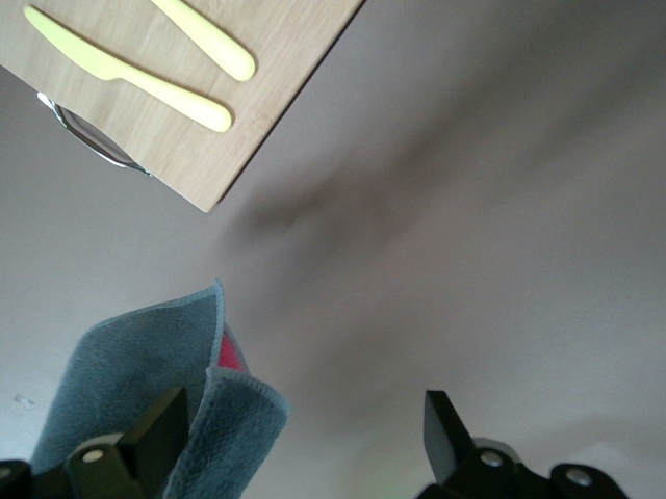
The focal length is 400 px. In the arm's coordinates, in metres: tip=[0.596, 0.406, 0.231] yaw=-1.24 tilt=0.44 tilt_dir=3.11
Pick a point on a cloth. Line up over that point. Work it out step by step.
Cloth: at (142, 352)
Going straight down, the gripper lands at: (362, 189)
Gap right in the image ≈ -0.084 m
Gap up in the image ≈ -0.002 m
Image right, in the arm's axes = (cos(yaw), sin(yaw)) = (cos(-1.24), sin(-1.24)) = (0.325, -0.946)
Image up, in the arm's axes = (-sin(yaw), cos(yaw)) = (0.946, 0.325)
Move = gap right * image right + gap up * image up = -0.084 * (0.325, -0.946) + (-0.002) * (0.946, 0.325) = (-0.029, 0.079) m
Goal = tip + move = (0.596, 0.406) + (-0.029, 0.079) = (0.567, 0.485) m
Length of the move = sqrt((-0.029)^2 + 0.079^2) = 0.084 m
Lined up before moving (within 0.02 m)? 0.084 >= 0.02, so no
